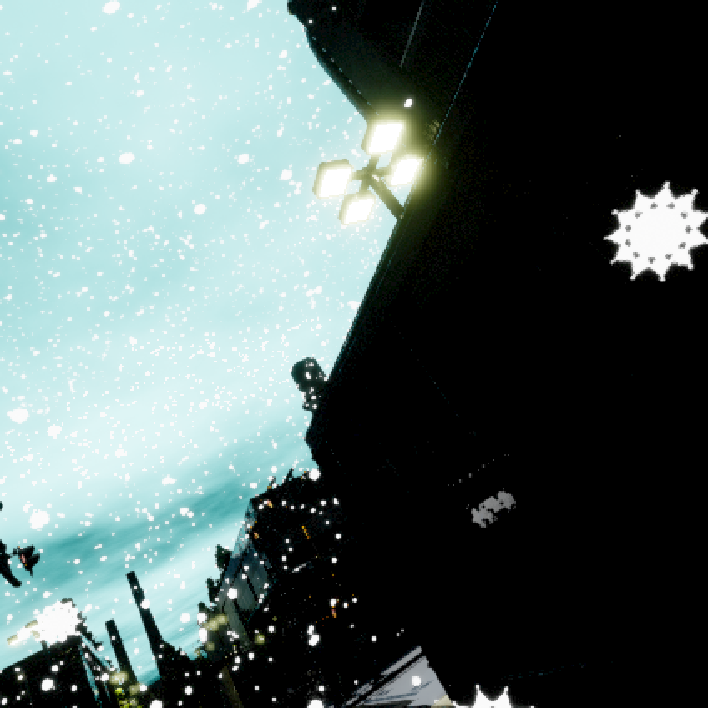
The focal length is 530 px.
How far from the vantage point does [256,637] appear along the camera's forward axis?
41.8 meters

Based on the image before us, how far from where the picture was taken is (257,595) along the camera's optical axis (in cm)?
3667

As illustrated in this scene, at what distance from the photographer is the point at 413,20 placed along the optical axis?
1038cm

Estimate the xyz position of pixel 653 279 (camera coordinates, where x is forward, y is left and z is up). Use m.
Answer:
(5.55, -3.10, 0.76)

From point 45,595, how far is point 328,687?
20484 millimetres

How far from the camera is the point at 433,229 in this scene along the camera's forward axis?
3.74 meters

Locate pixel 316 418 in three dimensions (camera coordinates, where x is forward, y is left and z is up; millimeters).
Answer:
(6282, 441, -767)

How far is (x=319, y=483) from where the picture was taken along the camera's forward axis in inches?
1230

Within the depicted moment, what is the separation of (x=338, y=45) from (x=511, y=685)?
12.2 metres

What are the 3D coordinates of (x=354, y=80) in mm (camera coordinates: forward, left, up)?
(11772, -23, 5863)

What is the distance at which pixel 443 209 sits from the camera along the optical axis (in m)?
3.61

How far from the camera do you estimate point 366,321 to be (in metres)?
4.76

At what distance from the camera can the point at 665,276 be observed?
5450 mm

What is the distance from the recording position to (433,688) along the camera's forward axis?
16551 millimetres
